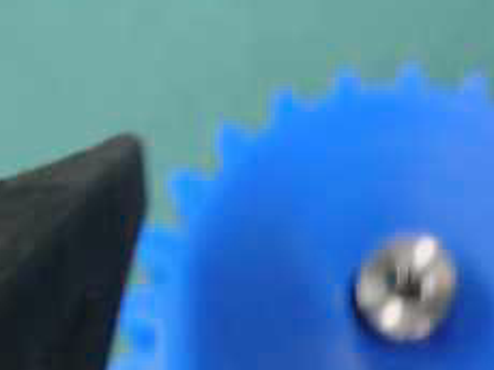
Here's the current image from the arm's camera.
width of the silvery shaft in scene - 1.2 cm.
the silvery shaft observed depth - 17.1 cm.
